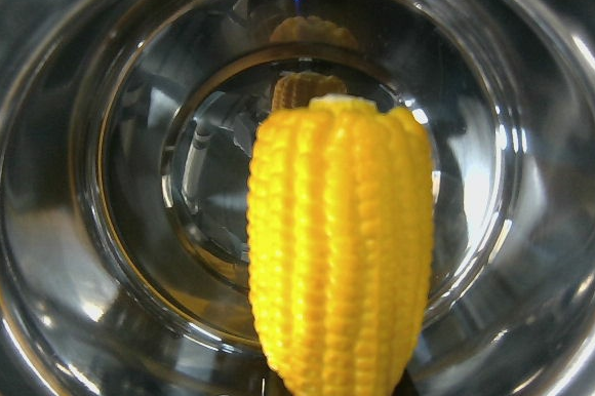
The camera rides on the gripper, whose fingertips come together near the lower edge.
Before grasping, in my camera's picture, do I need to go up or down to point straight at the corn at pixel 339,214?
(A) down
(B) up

B

